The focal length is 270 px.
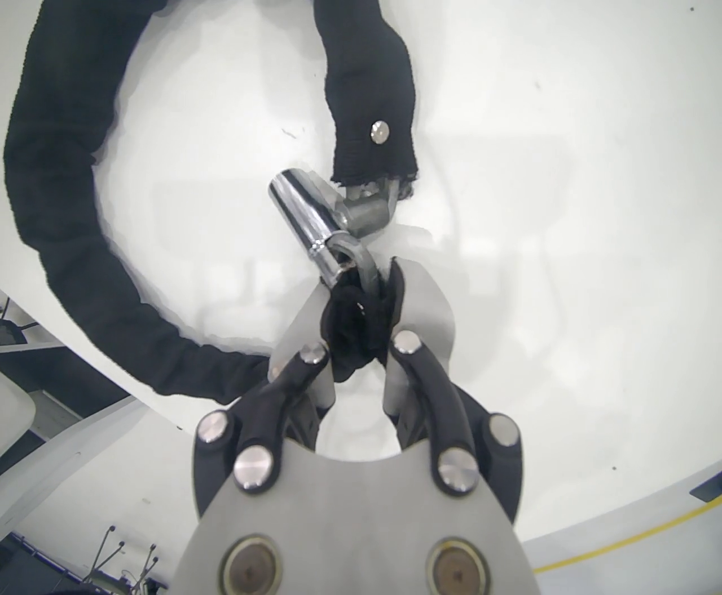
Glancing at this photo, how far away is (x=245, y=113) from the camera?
106mm

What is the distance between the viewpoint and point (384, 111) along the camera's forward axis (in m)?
0.087

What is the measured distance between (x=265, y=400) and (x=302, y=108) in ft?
0.345

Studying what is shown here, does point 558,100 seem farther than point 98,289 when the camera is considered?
No

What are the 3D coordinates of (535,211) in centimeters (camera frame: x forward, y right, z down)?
(10.9, 7.2, -3.1)

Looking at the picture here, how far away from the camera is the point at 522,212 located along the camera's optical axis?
0.109 metres

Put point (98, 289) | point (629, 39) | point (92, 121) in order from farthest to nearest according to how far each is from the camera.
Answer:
point (98, 289), point (92, 121), point (629, 39)

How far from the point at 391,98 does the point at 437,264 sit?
0.068 meters

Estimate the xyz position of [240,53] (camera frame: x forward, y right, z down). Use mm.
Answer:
(97, -46, -89)

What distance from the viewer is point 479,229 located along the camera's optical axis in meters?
0.115

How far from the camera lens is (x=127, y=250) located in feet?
0.462

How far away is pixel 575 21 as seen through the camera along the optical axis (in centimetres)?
8.1

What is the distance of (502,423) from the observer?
68 millimetres

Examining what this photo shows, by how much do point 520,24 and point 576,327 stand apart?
0.419 feet

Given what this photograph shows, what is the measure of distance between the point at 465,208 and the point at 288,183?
72 millimetres

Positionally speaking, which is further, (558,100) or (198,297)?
(198,297)

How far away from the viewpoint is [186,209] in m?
0.126

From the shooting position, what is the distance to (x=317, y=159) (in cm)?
11.0

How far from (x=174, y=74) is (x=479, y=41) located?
118mm

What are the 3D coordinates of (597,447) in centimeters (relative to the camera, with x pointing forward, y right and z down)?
(15.9, 14.8, 10.0)

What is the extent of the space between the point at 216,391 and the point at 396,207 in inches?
5.56

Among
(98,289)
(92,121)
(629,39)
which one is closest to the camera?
(629,39)

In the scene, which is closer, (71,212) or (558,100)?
(558,100)
